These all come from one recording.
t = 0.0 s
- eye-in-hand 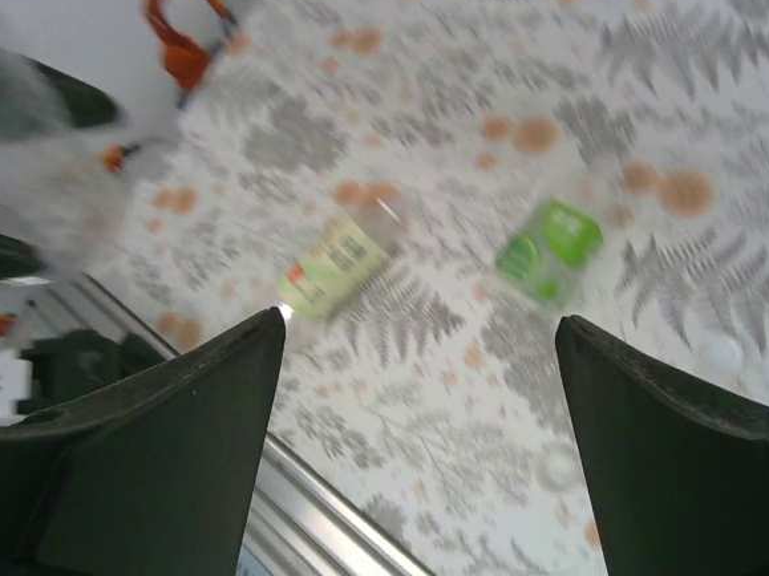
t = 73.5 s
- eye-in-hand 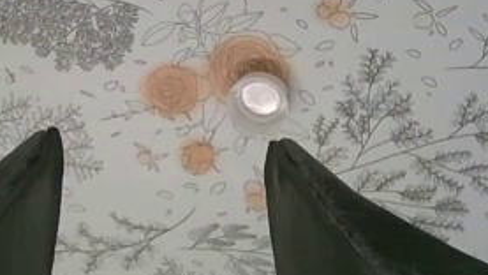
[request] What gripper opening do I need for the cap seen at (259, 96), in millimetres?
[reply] 29 mm.
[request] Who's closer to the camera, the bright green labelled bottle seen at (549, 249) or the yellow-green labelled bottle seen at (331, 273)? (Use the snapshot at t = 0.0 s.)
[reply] The bright green labelled bottle.
